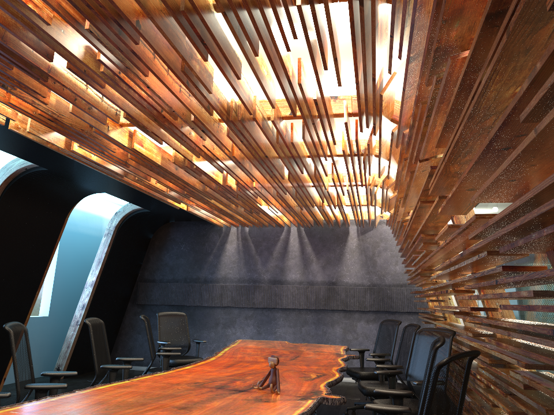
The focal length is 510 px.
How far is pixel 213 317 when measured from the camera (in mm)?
10903

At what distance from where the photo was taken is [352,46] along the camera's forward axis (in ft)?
9.73

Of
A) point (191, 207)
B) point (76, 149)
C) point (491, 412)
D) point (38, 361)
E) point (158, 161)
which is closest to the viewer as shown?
point (491, 412)

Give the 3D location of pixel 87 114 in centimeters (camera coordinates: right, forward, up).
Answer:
(-169, 442, 82)

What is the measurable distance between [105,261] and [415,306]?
602 cm

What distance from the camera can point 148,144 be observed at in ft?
18.1

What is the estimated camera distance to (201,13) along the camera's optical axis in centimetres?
263

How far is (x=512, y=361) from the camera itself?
2.90m

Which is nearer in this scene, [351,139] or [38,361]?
[351,139]

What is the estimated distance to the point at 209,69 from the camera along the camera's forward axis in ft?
11.9

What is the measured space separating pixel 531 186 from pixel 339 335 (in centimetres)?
857

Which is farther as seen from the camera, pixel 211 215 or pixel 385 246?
pixel 385 246

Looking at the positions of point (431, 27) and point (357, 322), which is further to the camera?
point (357, 322)

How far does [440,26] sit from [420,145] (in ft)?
5.30

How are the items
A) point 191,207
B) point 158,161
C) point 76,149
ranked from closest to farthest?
point 76,149, point 158,161, point 191,207

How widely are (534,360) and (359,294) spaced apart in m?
7.65

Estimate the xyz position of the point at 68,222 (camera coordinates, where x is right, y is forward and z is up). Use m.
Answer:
(-4.24, 10.41, -0.30)

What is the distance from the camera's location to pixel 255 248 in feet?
36.1

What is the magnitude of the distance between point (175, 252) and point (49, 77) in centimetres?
792

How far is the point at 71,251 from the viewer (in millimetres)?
10537

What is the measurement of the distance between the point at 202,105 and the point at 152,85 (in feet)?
1.54

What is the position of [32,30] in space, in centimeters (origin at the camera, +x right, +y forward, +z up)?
(-143, 282, 103)

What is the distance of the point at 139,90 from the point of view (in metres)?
3.74
